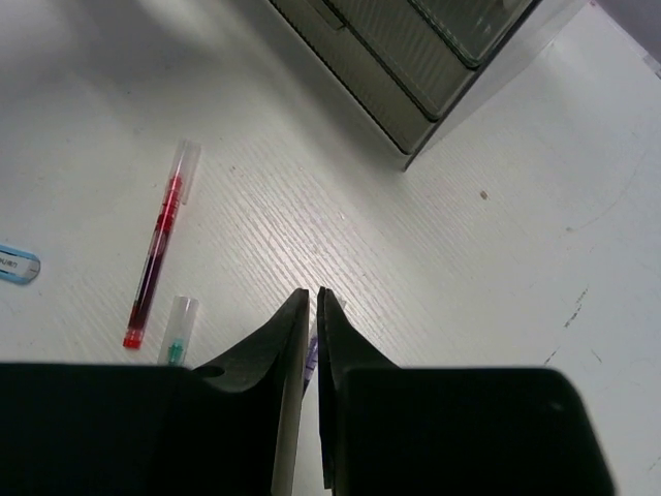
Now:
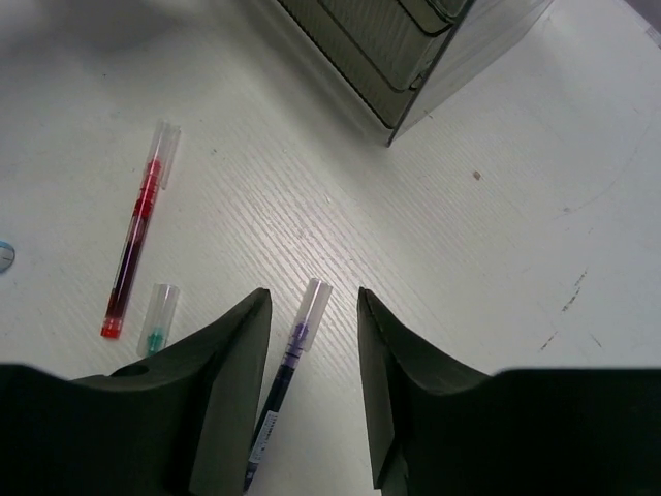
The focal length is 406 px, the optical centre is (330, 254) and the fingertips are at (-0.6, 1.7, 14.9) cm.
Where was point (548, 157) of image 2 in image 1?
[552, 178]
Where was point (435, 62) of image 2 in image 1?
[464, 92]
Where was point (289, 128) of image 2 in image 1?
[306, 148]
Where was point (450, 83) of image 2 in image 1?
[466, 110]
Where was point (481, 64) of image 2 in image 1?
[494, 91]
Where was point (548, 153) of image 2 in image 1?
[552, 174]
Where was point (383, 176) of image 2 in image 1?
[395, 194]
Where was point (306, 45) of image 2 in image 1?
[323, 74]
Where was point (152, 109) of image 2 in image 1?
[173, 126]
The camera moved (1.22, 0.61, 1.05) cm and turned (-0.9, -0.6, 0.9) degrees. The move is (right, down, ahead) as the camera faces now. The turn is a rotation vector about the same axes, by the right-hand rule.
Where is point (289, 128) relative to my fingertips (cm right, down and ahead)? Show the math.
In image 1: (306, 148)
Lens distortion: small
Without the rotation = (306, 148) rotated by (0.9, 0.6, -0.9) degrees = (308, 142)
Shift in x = 308 - 289 = 19 px
Pixels from centre = 308 - 330 = -22 px
Depth = (focal length · move right - pixels from centre · move ahead) / shift = (406 · 1.22 - (-22) · 1.05) / 19 = (495.32 - (-23.1)) / 19 = 518.42 / 19 = 27.3 cm
Right of the camera = (x - centre x) · depth / focal length = (289 - 330) · 27.3 / 406 = -2.8 cm
Down from the camera = (y - centre y) · depth / focal length = (128 - 254) · 27.3 / 406 = -8.5 cm
From the fingertips = (right, down, depth) - fingertips = (-2.8, -8.5, 27.3) - (-0.6, 1.7, 14.9) = (-2.2, -10.2, 12.4) cm
Between the fingers? no
